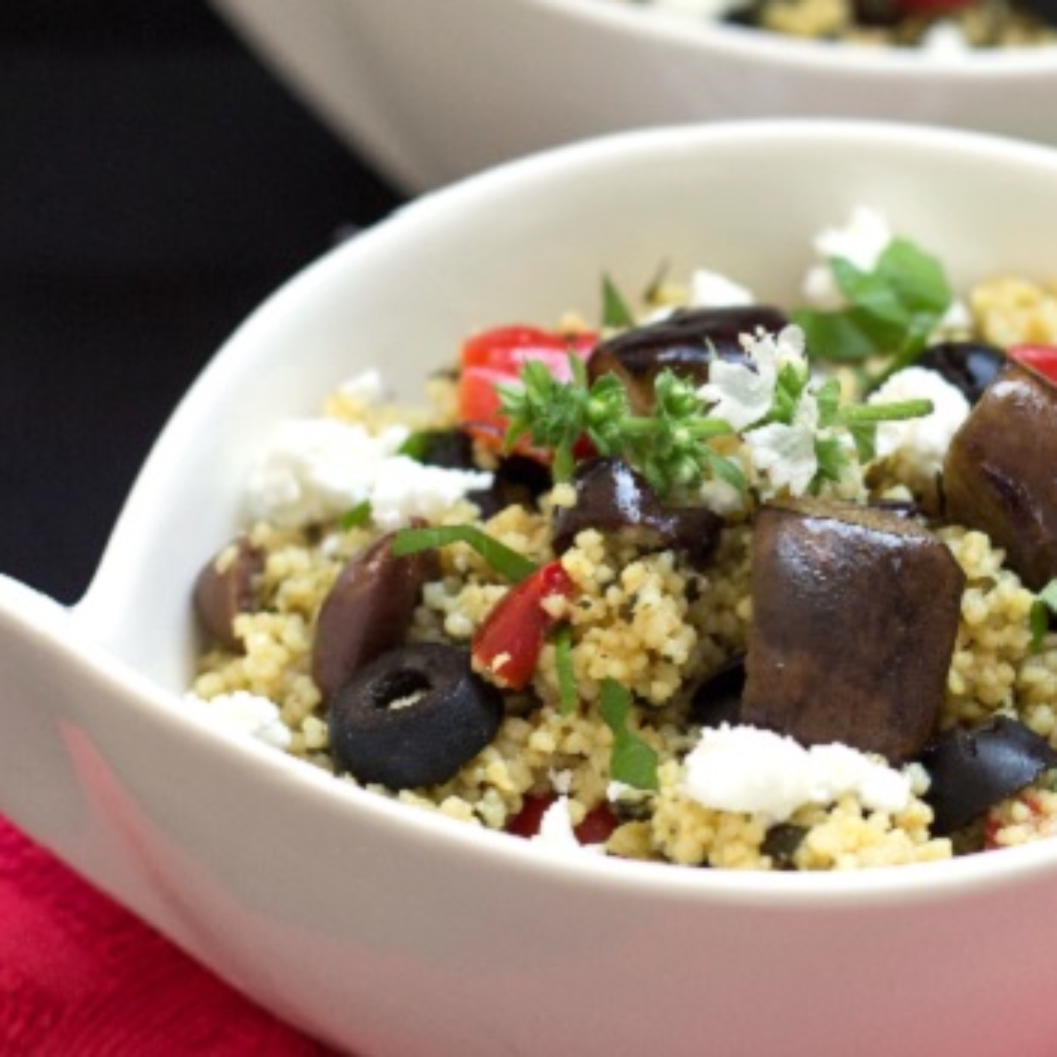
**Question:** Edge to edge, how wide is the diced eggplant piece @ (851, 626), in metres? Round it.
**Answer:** 0.02

